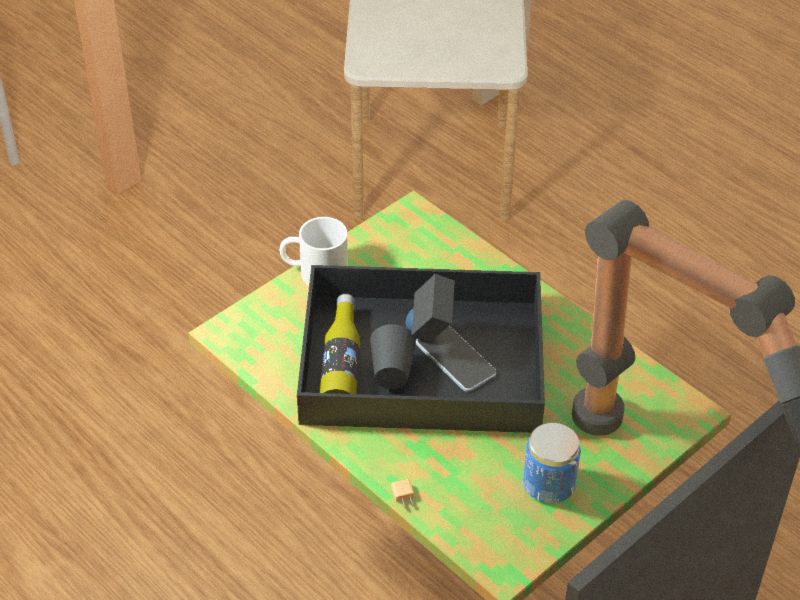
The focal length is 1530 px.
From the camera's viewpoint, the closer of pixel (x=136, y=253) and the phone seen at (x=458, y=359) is the phone seen at (x=458, y=359).
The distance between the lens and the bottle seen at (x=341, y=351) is 2.55 m.
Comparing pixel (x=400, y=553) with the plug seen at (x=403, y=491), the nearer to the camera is the plug seen at (x=403, y=491).
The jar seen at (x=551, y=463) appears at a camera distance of 2.34 m.
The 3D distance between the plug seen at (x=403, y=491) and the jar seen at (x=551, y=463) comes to 0.24 m.
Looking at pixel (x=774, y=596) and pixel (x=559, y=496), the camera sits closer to pixel (x=559, y=496).
